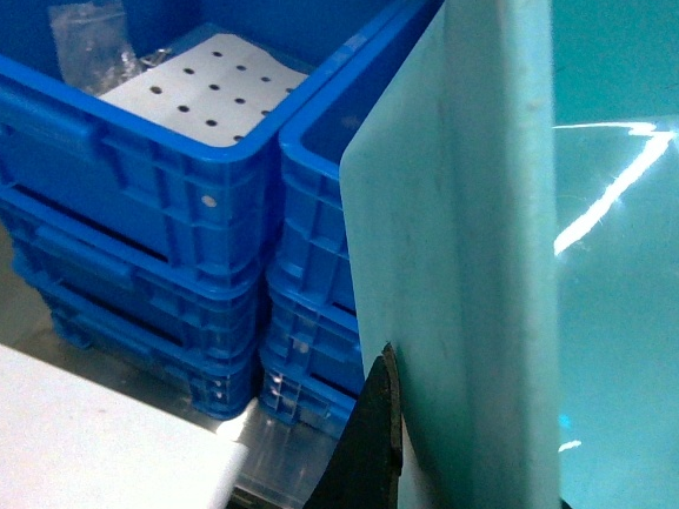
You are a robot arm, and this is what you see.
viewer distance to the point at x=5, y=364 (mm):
368
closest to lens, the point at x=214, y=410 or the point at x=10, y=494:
point at x=10, y=494
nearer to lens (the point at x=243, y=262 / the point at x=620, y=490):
point at x=620, y=490
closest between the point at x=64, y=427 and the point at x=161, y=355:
point at x=64, y=427
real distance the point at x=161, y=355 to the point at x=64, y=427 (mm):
247
